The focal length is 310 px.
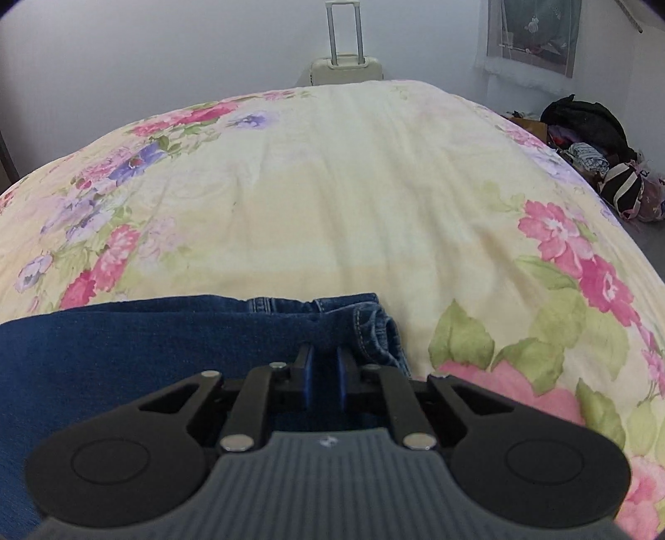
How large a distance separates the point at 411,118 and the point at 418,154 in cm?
12.9

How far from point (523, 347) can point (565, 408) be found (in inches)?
1.80

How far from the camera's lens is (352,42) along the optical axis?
4.034ft

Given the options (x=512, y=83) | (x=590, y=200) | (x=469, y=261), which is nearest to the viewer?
(x=469, y=261)

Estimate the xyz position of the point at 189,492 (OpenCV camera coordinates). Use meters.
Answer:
(-0.024, 0.037, 0.040)

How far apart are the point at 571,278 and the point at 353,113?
0.381 meters

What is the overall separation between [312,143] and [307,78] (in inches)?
58.51

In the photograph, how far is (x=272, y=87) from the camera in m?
1.498

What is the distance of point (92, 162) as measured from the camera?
1.532 ft

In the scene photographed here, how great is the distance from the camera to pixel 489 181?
0.259 m

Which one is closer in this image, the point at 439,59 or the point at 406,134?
the point at 406,134

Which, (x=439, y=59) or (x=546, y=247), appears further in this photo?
(x=439, y=59)

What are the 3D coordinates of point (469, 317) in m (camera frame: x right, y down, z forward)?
(0.086, 0.023, 0.177)

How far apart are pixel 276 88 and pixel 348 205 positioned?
163.9 centimetres

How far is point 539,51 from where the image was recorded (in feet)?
4.215

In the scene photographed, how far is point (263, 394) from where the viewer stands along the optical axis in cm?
7.8

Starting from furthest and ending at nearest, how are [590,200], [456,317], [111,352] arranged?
[590,200], [456,317], [111,352]

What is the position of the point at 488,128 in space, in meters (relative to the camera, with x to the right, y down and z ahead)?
(0.226, -0.216, 0.365)

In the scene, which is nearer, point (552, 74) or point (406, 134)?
point (406, 134)

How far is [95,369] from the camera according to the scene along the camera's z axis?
0.439 ft

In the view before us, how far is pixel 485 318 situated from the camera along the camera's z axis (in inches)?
6.80

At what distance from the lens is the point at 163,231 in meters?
0.257

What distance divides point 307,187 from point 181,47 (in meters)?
1.733
